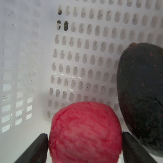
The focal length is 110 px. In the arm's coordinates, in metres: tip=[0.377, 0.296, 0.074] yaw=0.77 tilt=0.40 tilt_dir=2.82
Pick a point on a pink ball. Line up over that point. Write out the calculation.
Pink ball: pixel (85, 138)
Where the gripper would land: (82, 138)
Gap right in the picture ≈ 0.005 m
Gap up in the picture ≈ 0.008 m
Picture right, in the arm's axes = (cos(yaw), sin(yaw)) = (cos(0.77), sin(0.77)) = (0.718, 0.696)
Picture up, in the arm's axes = (-sin(yaw), cos(yaw)) = (-0.696, 0.718)
Move = gap right × picture right + gap up × picture up = 0.005 × (0.718, 0.696) + 0.008 × (-0.696, 0.718) = (-0.002, 0.009) m
New position = tip + move = (0.377, 0.296) + (-0.002, 0.009) = (0.375, 0.305) m
Distance to move = √((-0.002)² + 0.009²) = 0.009 m
Lined up before the move (within 0.02 m)? 0.009 < 0.02, so yes
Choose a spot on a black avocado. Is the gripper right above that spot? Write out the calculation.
Black avocado: pixel (161, 103)
Where the gripper would land: (82, 138)
Gap right in the picture ≈ 0.057 m
Gap up in the picture ≈ 0.036 m
Picture right, in the arm's axes = (cos(yaw), sin(yaw)) = (cos(0.77), sin(0.77)) = (0.718, 0.696)
Picture up, in the arm's axes = (-sin(yaw), cos(yaw)) = (-0.696, 0.718)
Move = gap right × picture right + gap up × picture up = 0.057 × (0.718, 0.696) + 0.036 × (-0.696, 0.718) = (0.016, 0.066) m
New position = tip + move = (0.377, 0.296) + (0.016, 0.066) = (0.393, 0.362) m
Distance to move = √(0.016² + 0.066²) = 0.068 m
Lined up (within 0.02 m)? 0.068 ≥ 0.02, so no
